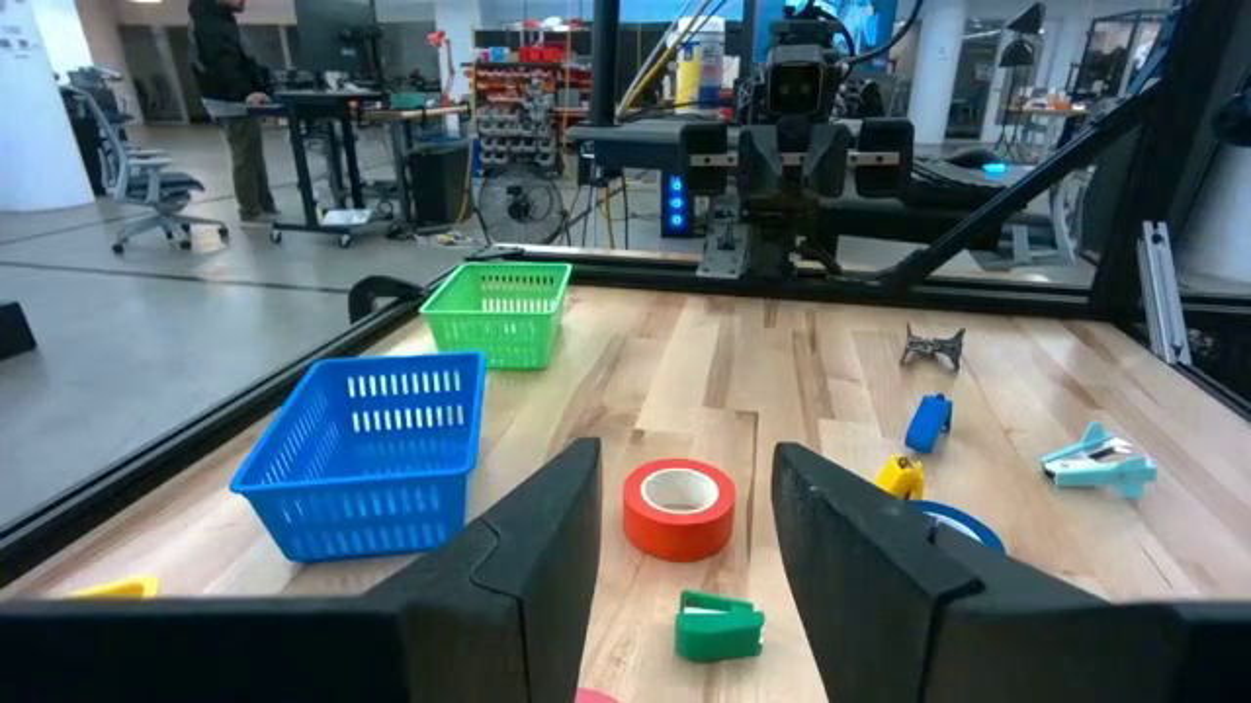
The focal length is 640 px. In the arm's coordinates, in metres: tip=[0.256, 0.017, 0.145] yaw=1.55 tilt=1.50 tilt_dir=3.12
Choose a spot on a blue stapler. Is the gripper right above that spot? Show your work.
Blue stapler: pixel (1101, 461)
Where the gripper would land: below the picture
Gap right in the picture ≈ 0.289 m
Gap up in the picture ≈ 0.245 m
Picture right, in the arm's axes = (cos(yaw), sin(yaw)) = (cos(1.55), sin(1.55)) = (0.021, 1.000)
Picture up, in the arm's axes = (-sin(yaw), cos(yaw)) = (-1.000, 0.021)
Move = gap right × picture right + gap up × picture up = 0.289 × (0.021, 1.000) + 0.245 × (-1.000, 0.021) = (-0.239, 0.294) m
Goal = tip + move = (0.256, 0.017) + (-0.239, 0.294) = (0.017, 0.311) m
Length of the move = √((-0.239)² + 0.294²) = 0.379 m
Lined up (within 0.02 m)? 0.379 ≥ 0.02, so no
